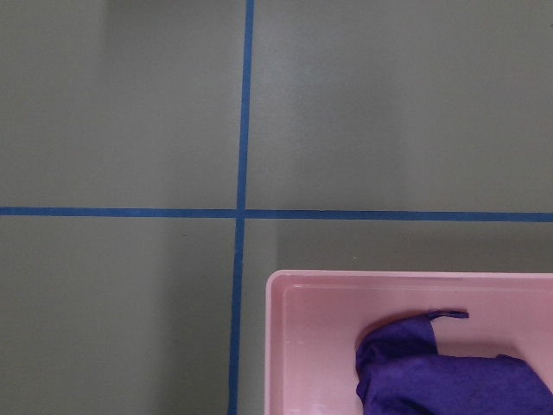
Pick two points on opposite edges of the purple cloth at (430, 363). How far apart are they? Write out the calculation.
Physical size ~ 16.1 cm
Edges: (356, 363), (526, 363)
Size in pixels = 526 - 356 = 170 px
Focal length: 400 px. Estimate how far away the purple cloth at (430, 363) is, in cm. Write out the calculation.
Distance from the camera = focal length * physical size / size in pixels = 400 * 16.1 / 170 = 37.9 cm
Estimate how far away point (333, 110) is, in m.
0.47
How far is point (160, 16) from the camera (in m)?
0.52
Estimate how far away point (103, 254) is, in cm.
45.2
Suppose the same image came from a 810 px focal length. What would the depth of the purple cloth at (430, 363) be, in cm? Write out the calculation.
Distance from the camera = focal length * physical size / size in pixels = 810 * 16.1 / 170 = 76.7 cm
